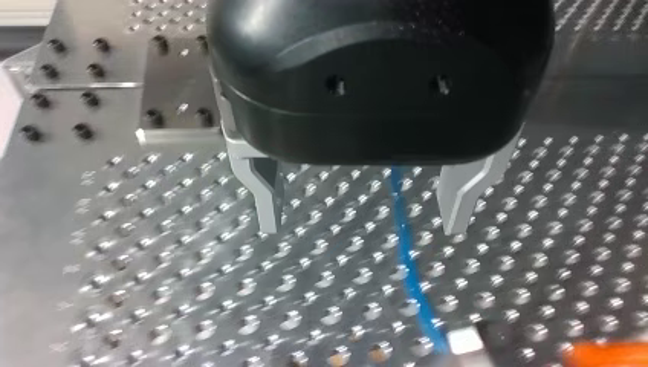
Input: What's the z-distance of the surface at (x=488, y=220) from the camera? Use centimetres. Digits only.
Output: 27.2
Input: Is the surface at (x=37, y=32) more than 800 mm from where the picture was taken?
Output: No
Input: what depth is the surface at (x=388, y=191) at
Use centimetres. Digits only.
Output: 27.9
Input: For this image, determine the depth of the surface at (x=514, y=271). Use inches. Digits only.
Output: 9.9
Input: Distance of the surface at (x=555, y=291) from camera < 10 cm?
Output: No
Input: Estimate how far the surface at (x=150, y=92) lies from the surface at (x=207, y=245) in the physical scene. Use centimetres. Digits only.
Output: 12.5
